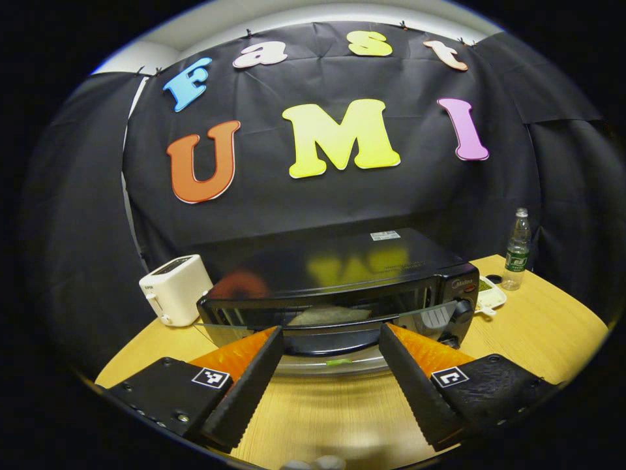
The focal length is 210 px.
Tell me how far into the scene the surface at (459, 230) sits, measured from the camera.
593 mm
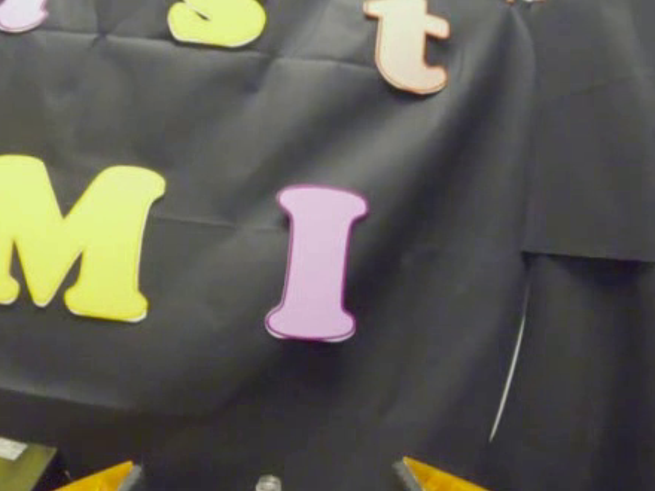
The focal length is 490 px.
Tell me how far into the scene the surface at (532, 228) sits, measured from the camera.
879 mm
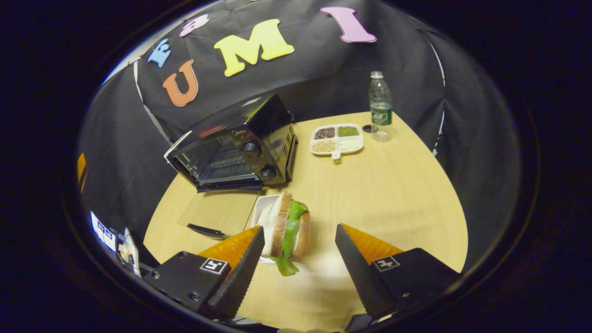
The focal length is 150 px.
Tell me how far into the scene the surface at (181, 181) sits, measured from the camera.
602 mm
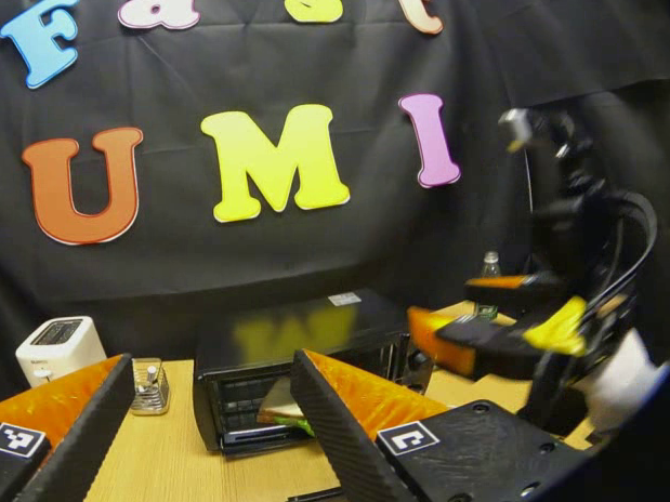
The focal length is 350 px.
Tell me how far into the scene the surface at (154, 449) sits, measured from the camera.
420 mm
